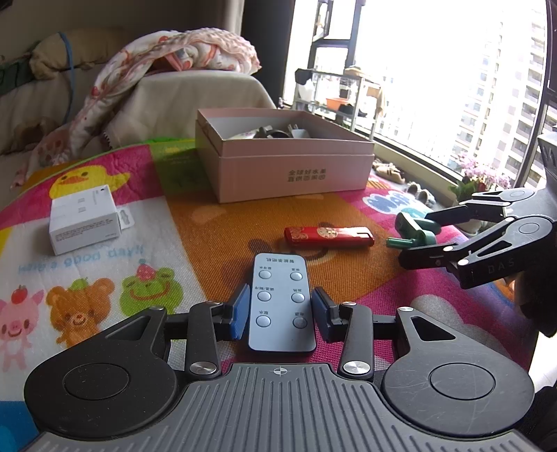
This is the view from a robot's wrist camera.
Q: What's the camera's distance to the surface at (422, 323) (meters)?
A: 0.079 m
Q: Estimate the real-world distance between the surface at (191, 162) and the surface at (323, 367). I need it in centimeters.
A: 34.9 cm
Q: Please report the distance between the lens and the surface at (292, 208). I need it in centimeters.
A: 27.6 cm
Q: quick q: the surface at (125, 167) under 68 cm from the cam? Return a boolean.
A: True
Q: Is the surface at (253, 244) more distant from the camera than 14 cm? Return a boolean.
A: True
